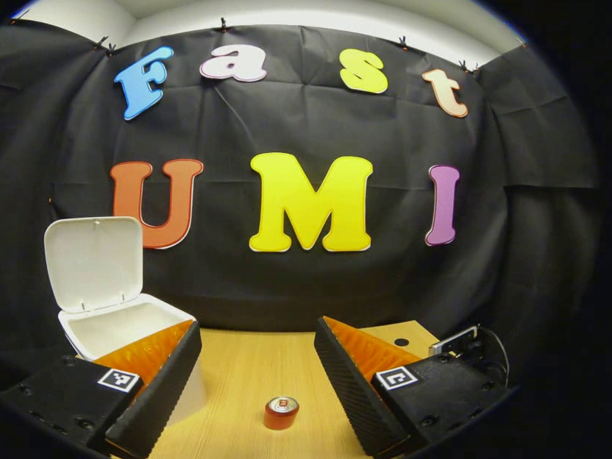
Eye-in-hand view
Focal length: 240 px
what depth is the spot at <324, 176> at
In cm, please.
Approx. 61.7 cm.
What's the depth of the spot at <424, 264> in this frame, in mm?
Approx. 686 mm.
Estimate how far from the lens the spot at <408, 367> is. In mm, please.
Approx. 74 mm.
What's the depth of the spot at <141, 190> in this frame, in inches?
Approx. 21.3 in.
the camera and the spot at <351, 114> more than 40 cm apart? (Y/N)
Y.
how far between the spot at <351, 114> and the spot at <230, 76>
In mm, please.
Approx. 412 mm.
